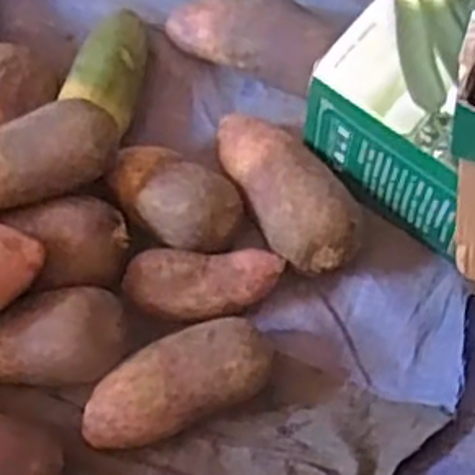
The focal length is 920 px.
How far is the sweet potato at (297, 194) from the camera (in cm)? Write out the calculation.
Edges: (236, 114), (330, 271)
Real size ≈ 15.4 cm
Size in the image = sqrt((330 - 236)^2 + (271 - 114)^2) = 183 px
Distance = focal length * real size / size in the image = 920 * 15.4 / 183 = 77.4 cm
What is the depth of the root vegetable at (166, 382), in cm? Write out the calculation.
Edges: (81, 431), (269, 341)
Real size ≈ 16.6 cm
Size in the image = sqrt((269 - 81)^2 + (431 - 341)^2) = 208 px
Distance = focal length * real size / size in the image = 920 * 16.6 / 208 = 73.4 cm
